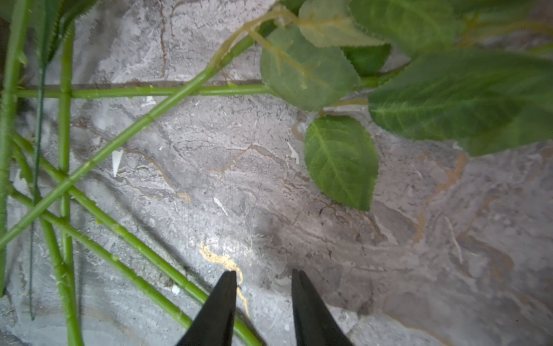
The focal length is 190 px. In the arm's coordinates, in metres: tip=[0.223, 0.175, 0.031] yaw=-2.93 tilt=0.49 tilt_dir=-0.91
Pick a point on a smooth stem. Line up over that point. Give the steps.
Smooth stem: at (60, 268)
Where the gripper would land: (275, 257)
Gap right in the image ≈ -0.154 m
Gap up in the image ≈ -0.018 m
Image right, in the arm's axes = (cos(yaw), sin(yaw)) = (cos(-2.93), sin(-2.93)) = (-0.978, -0.210)
Image up, in the arm's axes = (-sin(yaw), cos(yaw)) = (0.210, -0.978)
Move = gap right × image right + gap up × image up = -0.154 × (-0.978, -0.210) + (-0.018) × (0.210, -0.978) = (0.147, 0.050) m
Goal = tip + move = (0.223, 0.175) + (0.147, 0.050) = (0.370, 0.225) m
Distance to move = √(0.147² + 0.050²) = 0.155 m
Lined up before the move (within 0.02 m)? 0.155 ≥ 0.02, so no
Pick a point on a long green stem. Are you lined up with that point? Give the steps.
Long green stem: at (123, 233)
Where the gripper would land: (275, 257)
Gap right in the image ≈ -0.100 m
Gap up in the image ≈ 0.009 m
Image right, in the arm's axes = (cos(yaw), sin(yaw)) = (cos(-2.93), sin(-2.93)) = (-0.978, -0.210)
Image up, in the arm's axes = (-sin(yaw), cos(yaw)) = (0.210, -0.978)
Move = gap right × image right + gap up × image up = -0.100 × (-0.978, -0.210) + 0.009 × (0.210, -0.978) = (0.100, 0.012) m
Goal = tip + move = (0.223, 0.175) + (0.100, 0.012) = (0.323, 0.187) m
Distance to move = √(0.100² + 0.012²) = 0.101 m
Lined up (within 0.02 m)? 0.101 ≥ 0.02, so no
